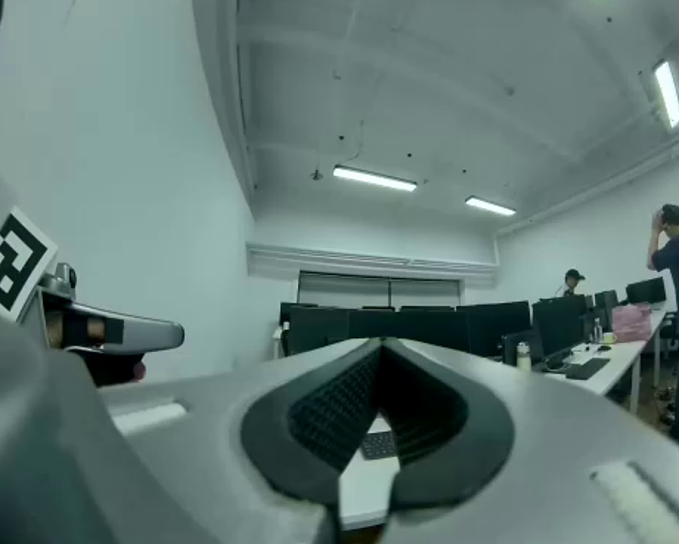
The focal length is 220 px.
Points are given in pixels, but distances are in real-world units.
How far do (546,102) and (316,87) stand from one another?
288.1 cm

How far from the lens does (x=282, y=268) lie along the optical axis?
3.84 meters

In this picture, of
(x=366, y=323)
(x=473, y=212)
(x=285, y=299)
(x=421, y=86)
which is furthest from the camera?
(x=473, y=212)

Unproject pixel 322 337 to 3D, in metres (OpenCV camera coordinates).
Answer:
(-0.087, 0.325, 1.127)

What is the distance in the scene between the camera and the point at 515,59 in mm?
1186

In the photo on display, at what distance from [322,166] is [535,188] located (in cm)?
405.4

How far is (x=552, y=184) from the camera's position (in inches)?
111.57

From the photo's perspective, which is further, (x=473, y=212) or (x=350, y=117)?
(x=473, y=212)

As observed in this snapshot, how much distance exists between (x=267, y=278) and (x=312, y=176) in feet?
6.01

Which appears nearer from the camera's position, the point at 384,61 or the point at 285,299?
the point at 384,61

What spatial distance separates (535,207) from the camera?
3.31 metres

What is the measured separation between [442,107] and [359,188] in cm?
202.5

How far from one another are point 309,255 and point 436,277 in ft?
8.17

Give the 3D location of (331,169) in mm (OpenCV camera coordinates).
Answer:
(-172, -1641, 3386)

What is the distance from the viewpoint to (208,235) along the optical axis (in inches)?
75.49

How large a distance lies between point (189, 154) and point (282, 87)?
1582 millimetres

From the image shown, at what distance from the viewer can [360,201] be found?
408.1 cm

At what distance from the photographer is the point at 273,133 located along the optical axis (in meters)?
2.77

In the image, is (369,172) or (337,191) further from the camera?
(337,191)

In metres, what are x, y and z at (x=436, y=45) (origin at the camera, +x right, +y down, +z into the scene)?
(0.836, -2.142, 1.324)

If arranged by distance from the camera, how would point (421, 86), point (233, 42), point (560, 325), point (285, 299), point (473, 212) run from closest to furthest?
point (560, 325) < point (233, 42) < point (421, 86) < point (285, 299) < point (473, 212)

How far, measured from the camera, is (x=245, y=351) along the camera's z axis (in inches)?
138.46

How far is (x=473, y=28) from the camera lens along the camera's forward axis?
3.489 feet
